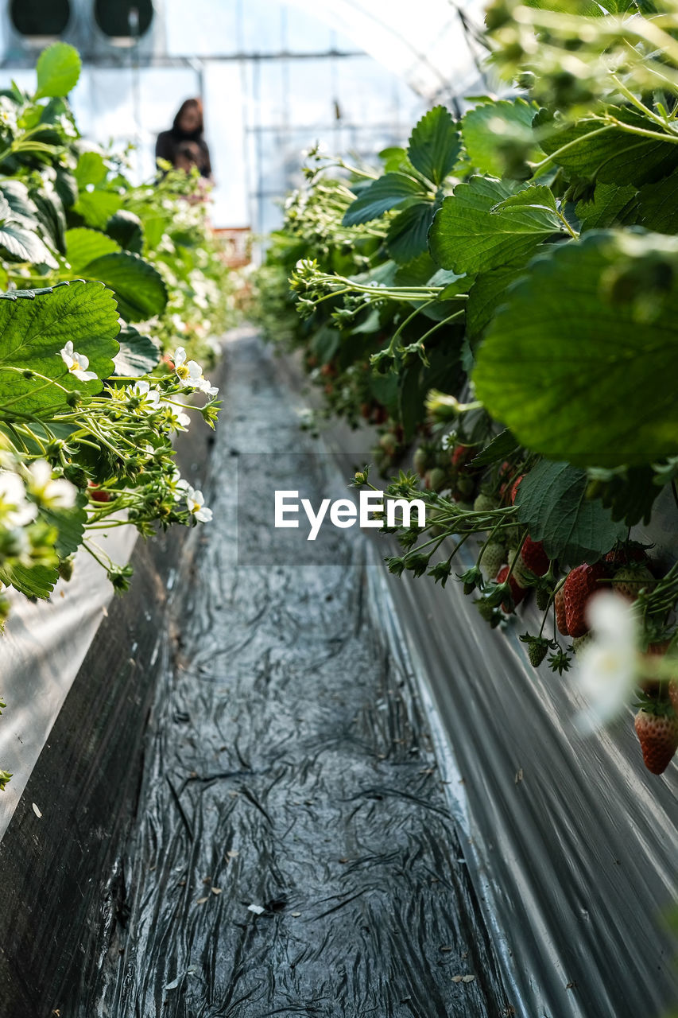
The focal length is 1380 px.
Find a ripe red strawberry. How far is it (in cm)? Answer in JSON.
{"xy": [580, 595], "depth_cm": 74.4}
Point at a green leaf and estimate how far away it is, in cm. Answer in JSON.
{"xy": [486, 227], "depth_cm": 76.2}
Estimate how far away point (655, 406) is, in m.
0.568
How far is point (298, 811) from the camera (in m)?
1.013
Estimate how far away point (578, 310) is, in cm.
55.8
